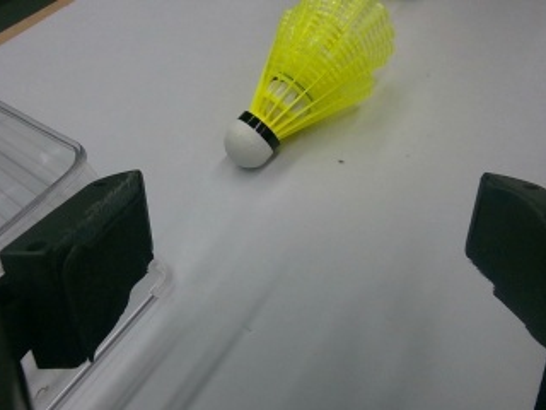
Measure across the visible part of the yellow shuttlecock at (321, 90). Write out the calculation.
True size ≈ 5.3 cm
Opposite edges: (267, 64), (352, 105)
Size in the image = √((352 − 267)² + (105 − 64)²) = 94 px
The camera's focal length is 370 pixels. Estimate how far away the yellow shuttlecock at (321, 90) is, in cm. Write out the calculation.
Depth = focal length × true size / size in the image = 370 × 5.3 / 94 = 20.9 cm
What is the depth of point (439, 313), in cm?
14.3
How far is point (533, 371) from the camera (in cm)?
12.6
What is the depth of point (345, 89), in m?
0.205
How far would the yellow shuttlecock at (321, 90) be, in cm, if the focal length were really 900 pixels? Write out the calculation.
Depth = focal length × true size / size in the image = 900 × 5.3 / 94 = 50.7 cm
